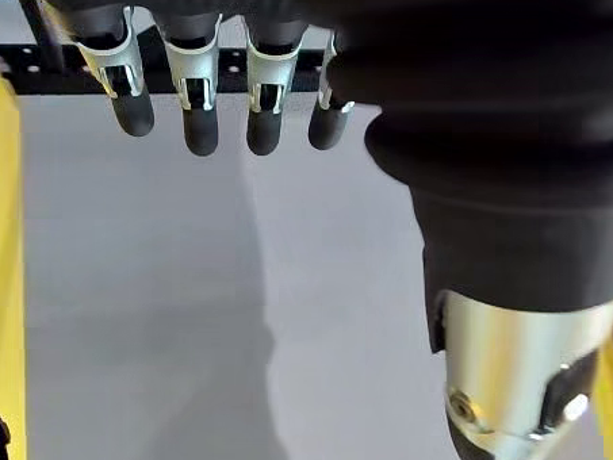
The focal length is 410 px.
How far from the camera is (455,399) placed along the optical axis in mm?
121

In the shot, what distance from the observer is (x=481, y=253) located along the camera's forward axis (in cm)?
8.4

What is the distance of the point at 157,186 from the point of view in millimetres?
685

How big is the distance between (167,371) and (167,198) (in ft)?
0.91

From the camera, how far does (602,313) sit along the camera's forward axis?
85 mm

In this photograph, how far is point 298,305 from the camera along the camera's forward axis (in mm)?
727

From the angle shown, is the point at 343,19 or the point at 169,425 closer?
the point at 343,19

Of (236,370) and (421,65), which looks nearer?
(421,65)

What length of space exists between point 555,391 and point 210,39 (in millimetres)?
138

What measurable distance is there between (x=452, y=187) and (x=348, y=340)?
2.327 ft

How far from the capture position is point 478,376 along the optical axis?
10.9cm

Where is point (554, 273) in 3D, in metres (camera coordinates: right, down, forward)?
(0.048, 0.009, 0.082)

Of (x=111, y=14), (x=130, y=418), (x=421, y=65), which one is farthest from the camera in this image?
(x=130, y=418)

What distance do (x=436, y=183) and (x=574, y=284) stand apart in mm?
38

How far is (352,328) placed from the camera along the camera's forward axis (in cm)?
75.2

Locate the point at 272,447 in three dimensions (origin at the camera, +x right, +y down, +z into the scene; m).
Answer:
(-0.055, 0.345, 0.664)

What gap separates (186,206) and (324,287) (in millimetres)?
286

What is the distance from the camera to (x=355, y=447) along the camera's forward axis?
705 mm

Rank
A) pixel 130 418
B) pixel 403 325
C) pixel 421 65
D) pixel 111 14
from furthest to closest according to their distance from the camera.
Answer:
1. pixel 403 325
2. pixel 130 418
3. pixel 111 14
4. pixel 421 65

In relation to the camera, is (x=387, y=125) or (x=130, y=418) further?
(x=130, y=418)

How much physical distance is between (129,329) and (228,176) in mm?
301

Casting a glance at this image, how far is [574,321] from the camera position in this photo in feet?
0.29

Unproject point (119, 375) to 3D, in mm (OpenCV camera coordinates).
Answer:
(-280, 217, 610)
